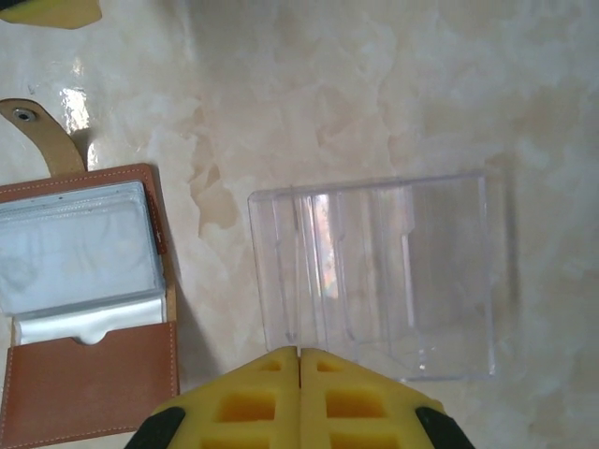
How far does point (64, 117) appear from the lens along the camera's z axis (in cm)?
22.4

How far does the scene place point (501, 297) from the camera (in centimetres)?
24.2

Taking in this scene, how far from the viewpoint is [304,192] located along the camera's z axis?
232mm

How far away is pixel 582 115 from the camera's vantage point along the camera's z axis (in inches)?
9.09

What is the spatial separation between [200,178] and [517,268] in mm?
213

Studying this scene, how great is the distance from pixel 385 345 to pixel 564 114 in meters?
0.187

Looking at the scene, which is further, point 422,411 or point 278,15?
point 278,15

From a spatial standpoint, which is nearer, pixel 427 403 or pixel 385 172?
pixel 427 403

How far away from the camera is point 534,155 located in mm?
233

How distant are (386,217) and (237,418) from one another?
182 mm

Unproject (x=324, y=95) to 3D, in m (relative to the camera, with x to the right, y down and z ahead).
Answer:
(0.015, -0.082, 0.227)

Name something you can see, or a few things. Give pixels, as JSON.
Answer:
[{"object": "clear slotted tray", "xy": [374, 271]}]

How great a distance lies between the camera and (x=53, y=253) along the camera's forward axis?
8.61 inches

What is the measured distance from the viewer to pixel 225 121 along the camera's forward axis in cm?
22.7

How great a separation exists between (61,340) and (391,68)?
0.262 meters

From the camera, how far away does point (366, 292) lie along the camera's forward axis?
0.785ft

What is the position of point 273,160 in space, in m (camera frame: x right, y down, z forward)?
(-0.016, -0.042, 0.230)
